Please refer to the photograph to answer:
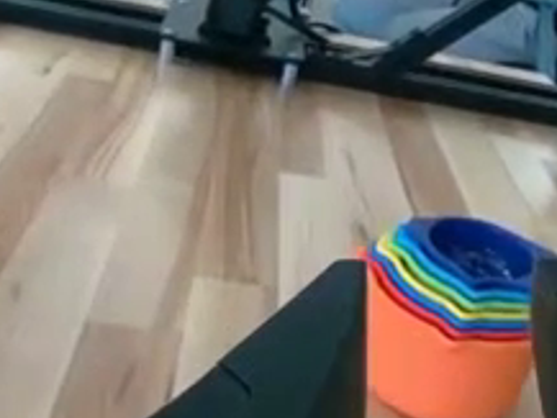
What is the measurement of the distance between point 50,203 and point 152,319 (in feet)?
0.377

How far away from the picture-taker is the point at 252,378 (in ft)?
0.241

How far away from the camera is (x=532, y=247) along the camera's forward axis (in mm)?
366

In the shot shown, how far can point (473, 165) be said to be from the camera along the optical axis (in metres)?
0.646

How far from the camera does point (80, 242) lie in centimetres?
44.7

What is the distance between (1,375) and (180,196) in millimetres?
187

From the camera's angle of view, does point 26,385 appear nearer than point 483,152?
Yes

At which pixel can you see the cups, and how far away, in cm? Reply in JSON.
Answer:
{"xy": [447, 319], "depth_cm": 33.4}

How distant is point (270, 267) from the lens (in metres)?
0.459

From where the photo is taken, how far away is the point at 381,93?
2.496ft

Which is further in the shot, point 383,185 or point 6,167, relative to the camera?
point 383,185

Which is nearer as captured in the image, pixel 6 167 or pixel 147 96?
pixel 6 167

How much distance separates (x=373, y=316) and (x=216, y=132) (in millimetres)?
279

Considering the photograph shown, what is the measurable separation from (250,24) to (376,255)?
16.20 inches

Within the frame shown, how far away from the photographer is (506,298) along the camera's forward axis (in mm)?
339

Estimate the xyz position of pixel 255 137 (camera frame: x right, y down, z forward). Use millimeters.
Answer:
(-15, -53, 618)

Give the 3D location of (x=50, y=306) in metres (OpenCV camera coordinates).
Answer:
(-0.102, 0.044, 0.397)

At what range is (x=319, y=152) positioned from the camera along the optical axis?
0.615 meters
